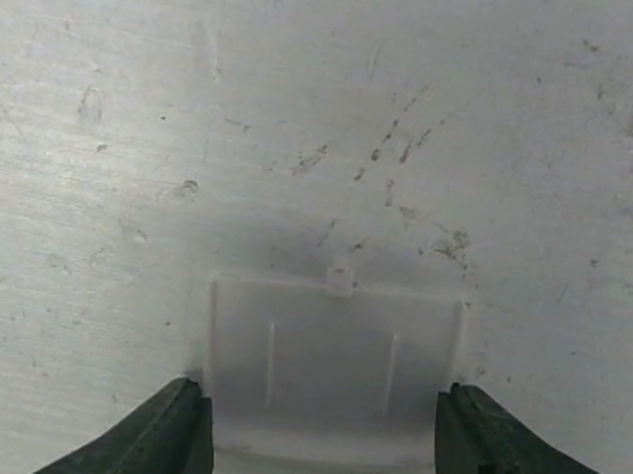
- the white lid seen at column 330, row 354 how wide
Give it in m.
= 0.048
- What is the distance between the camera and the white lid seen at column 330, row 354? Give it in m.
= 0.146
